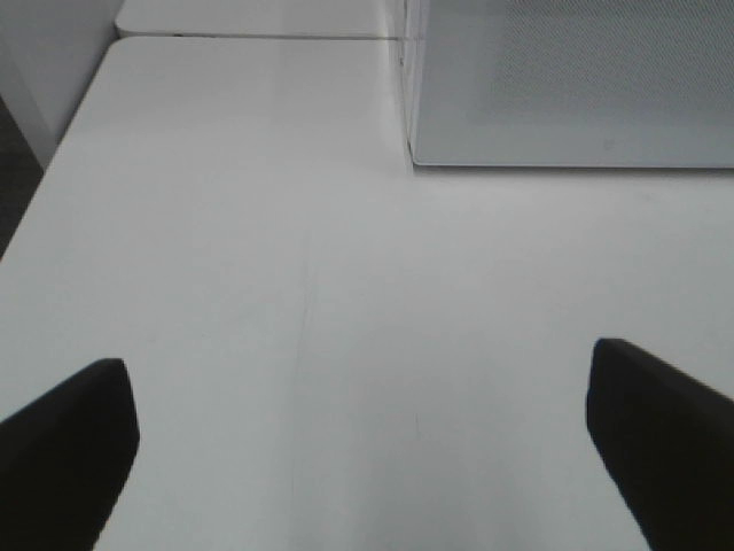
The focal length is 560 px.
What distance separates the microwave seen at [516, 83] from the camera? (in cm) That's 48.6 cm.
Could you work out how far sideways the hand needs to shift to line up with the microwave? (in cm) It's 13.5 cm to the right.
